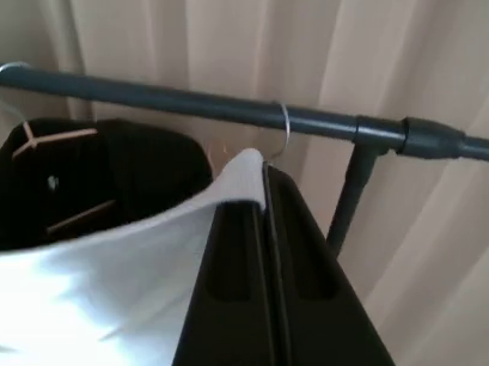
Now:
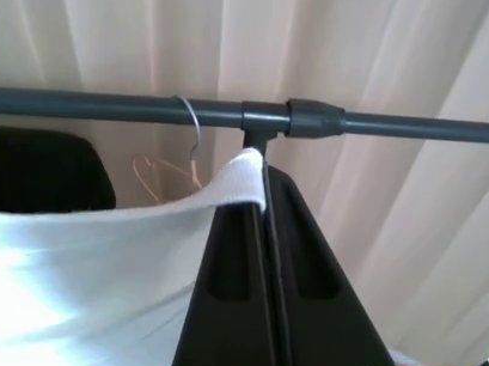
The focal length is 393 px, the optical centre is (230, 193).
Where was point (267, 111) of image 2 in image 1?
[382, 127]
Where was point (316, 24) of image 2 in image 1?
[432, 41]
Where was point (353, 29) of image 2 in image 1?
[473, 48]
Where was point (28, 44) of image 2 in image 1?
[148, 43]
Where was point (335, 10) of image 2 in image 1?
[456, 27]
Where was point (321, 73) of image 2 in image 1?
[429, 91]
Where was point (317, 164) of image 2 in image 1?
[411, 183]
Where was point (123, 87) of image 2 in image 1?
[228, 89]
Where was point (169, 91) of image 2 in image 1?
[268, 95]
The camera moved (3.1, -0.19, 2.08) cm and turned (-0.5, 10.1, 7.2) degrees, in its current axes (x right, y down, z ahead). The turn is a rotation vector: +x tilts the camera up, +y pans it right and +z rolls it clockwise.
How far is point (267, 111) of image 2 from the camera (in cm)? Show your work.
Same point in image 1: (382, 127)
Lens distortion: small
Without the rotation = (382, 127) rotated by (0.5, -10.1, -7.2) degrees = (298, 113)
Parallax in x = 298 - 267 = 31 px
Pixels from centre = 298 - 230 = 68 px
Depth = (focal length * move right - pixels from centre * move ahead) / parallax = (393 * 3.1 - 68 * 2.08) / 31 = (1218.3 - 141.44) / 31 = 1076.86 / 31 = 34.7 cm
